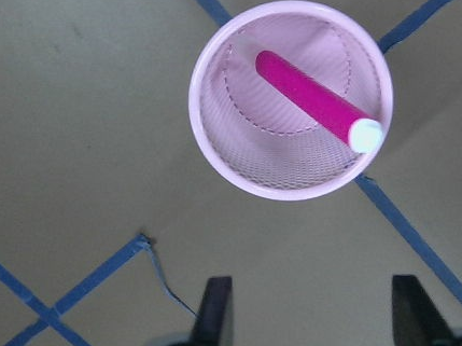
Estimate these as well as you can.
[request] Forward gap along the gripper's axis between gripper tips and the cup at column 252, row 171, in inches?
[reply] 3.5 inches
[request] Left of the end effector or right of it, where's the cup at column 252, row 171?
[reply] Left
